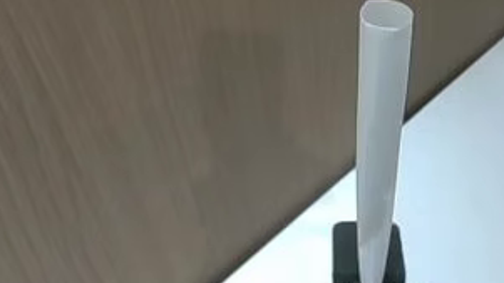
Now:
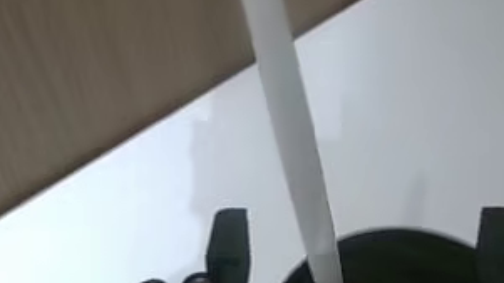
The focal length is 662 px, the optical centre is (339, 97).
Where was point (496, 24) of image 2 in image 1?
[495, 159]
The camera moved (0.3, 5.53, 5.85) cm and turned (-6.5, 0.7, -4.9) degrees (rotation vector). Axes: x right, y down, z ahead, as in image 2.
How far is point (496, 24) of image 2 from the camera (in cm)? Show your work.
Same point in image 1: (495, 159)
Lens distortion: small
Corrected for the turn = (495, 159) rotated by (6.5, -0.7, 4.9) degrees = (483, 96)
Disparity in y = 96 - 24 = 72 px
Pixels from centre = 96 - 97 = -1 px
Depth = (focal length * move down - pixels from centre * move ahead) / disparity = (662 * 5.53 - (-1) * 5.85) / 72 = (3660.86 - (-5.85)) / 72 = 3666.71 / 72 = 50.9 cm
